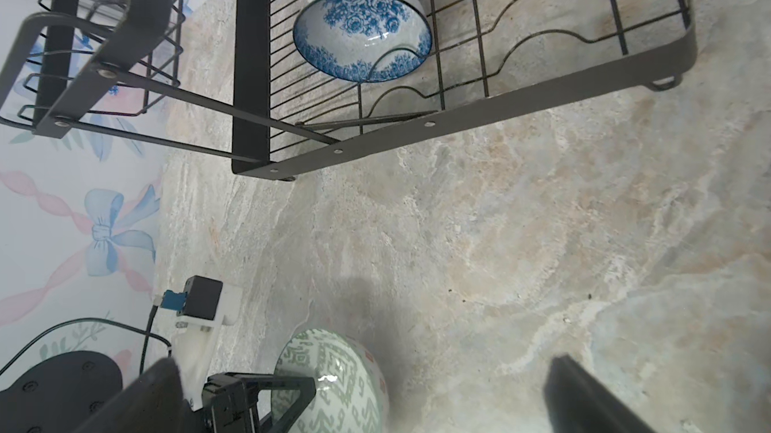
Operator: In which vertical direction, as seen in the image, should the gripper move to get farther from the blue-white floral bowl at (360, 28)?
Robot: down
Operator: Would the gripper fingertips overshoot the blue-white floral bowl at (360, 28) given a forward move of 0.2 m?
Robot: no
